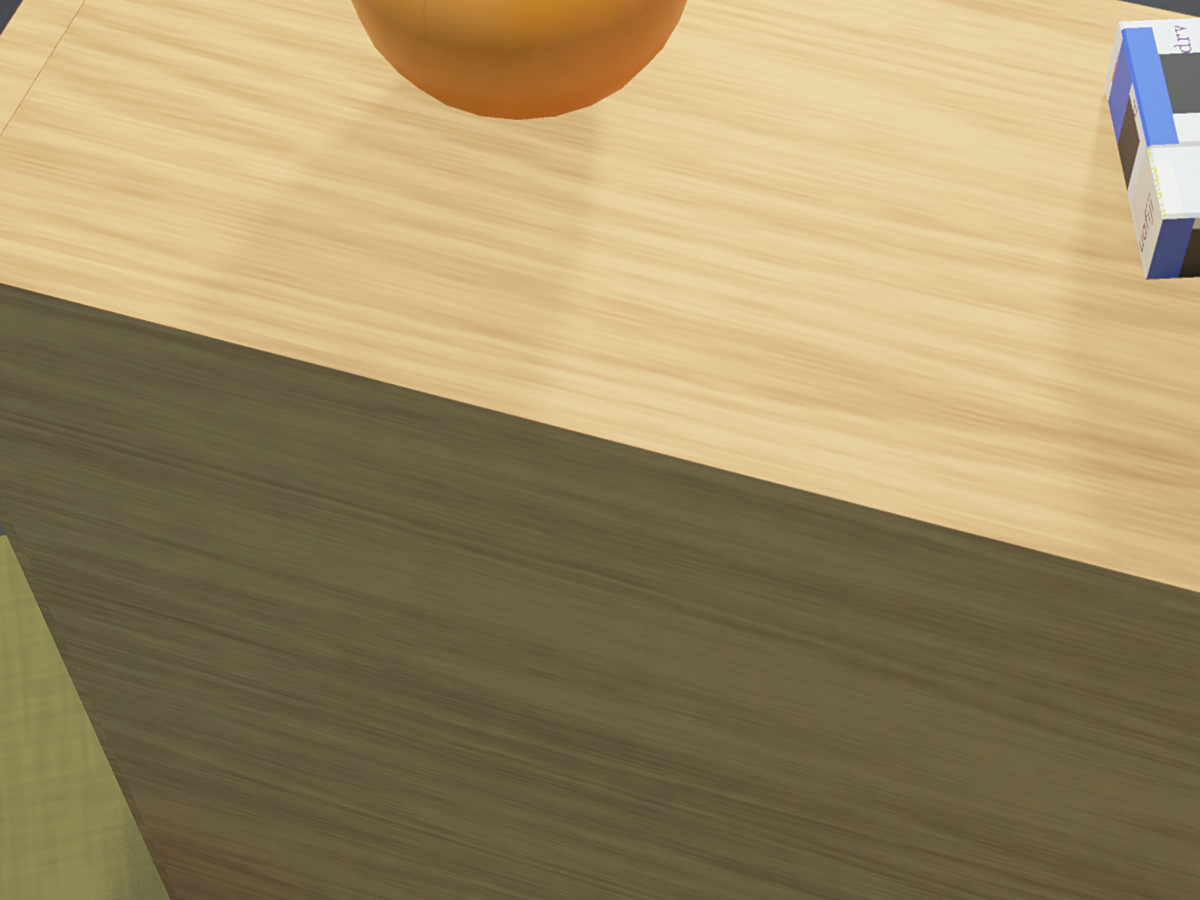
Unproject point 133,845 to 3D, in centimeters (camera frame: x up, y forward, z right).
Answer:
(-15.9, 92.9, -18.8)

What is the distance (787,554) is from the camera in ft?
1.731

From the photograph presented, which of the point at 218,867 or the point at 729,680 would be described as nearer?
the point at 729,680

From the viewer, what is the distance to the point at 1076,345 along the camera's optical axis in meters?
0.524

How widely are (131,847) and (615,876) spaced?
29.1 centimetres

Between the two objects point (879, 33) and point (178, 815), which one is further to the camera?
point (178, 815)

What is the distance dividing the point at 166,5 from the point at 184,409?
0.108 metres

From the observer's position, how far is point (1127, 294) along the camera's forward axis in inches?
20.93

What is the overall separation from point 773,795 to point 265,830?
8.64 inches

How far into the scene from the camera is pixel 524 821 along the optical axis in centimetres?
70.1

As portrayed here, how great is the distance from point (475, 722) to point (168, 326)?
6.82 inches

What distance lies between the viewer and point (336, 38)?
1.914ft

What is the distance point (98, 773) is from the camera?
0.947 m

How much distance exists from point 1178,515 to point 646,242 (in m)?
0.138

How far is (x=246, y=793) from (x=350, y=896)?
0.070 m

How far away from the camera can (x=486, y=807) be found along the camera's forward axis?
2.301 feet

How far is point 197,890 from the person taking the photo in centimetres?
85.0

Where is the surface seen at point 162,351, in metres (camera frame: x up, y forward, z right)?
(0.023, 0.544, -0.103)

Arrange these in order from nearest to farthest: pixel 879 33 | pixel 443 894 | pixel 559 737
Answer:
pixel 879 33 → pixel 559 737 → pixel 443 894

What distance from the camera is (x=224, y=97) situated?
1.880 ft

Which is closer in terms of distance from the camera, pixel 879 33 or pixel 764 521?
pixel 764 521

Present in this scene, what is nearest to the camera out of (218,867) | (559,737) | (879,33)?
(879,33)

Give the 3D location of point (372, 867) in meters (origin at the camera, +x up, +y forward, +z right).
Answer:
(-0.140, 0.773, -0.076)
